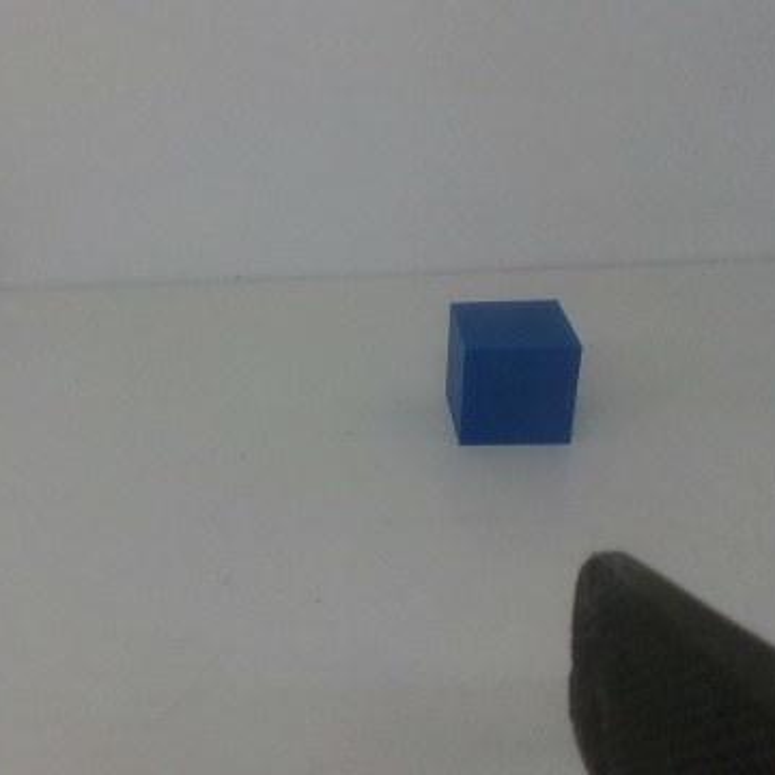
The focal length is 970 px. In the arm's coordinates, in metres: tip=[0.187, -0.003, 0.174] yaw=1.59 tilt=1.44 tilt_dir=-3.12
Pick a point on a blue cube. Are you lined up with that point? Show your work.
Blue cube: at (515, 343)
Going straight down, the gripper lands: below the picture
Offset right in the picture ≈ 0.112 m
Offset up in the picture ≈ 0.305 m
Picture right, in the arm's axes = (cos(yaw), sin(yaw)) = (cos(1.59), sin(1.59)) = (-0.019, 1.000)
Picture up, in the arm's axes = (-sin(yaw), cos(yaw)) = (-1.000, -0.019)
Move = offset right · picture right + offset up · picture up = 0.112 · (-0.019, 1.000) + 0.305 · (-1.000, -0.019) = (-0.307, 0.106) m
Goal = tip + move = (0.187, -0.003) + (-0.307, 0.106) = (-0.120, 0.103) m
Length of the move = √((-0.307)² + 0.106²) = 0.325 m
Lined up (within 0.02 m)? 0.325 ≥ 0.02, so no
